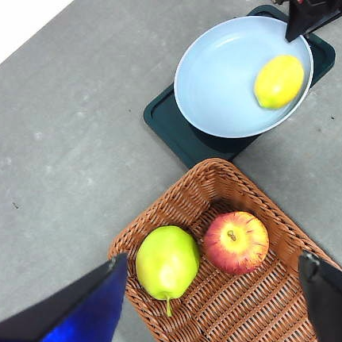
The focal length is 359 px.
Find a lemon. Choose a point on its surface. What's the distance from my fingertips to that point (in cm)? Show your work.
Where the fingertips would meet: pixel (213, 263), depth ≈ 13.3 cm
Lemon: pixel (279, 81), depth ≈ 48.6 cm
Forward = object depth - fingertip depth = 48.6 - 13.3 = 35.3 cm
Right of the fingertips ≈ 8.9 cm
Down from the fingertips ≈ -17.5 cm
Straight-line distance = √(forward² + right² + down²) = √(35.3² + 8.9² + (-17.5)²) = 40.4 cm
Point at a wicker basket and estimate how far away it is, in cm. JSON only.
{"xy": [271, 333], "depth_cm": 42.0}
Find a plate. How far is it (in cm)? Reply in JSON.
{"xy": [224, 79], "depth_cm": 55.5}
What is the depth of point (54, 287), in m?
0.522
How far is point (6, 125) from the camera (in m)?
0.649
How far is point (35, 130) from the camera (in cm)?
62.8
